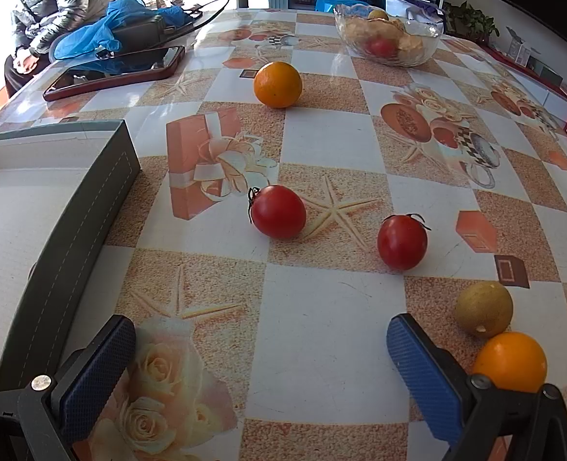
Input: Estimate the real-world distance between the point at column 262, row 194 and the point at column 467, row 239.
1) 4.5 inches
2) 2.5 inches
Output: 1
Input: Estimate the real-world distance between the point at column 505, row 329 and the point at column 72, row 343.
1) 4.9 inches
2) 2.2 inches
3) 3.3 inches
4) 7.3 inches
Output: 4
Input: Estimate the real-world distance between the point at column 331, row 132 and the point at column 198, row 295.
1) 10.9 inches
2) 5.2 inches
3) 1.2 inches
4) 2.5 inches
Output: 2
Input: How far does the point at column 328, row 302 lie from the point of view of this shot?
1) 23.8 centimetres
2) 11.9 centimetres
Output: 2
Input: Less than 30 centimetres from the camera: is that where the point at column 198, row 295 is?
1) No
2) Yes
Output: 2
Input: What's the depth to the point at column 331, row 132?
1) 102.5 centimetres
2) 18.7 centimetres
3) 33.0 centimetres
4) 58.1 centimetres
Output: 2
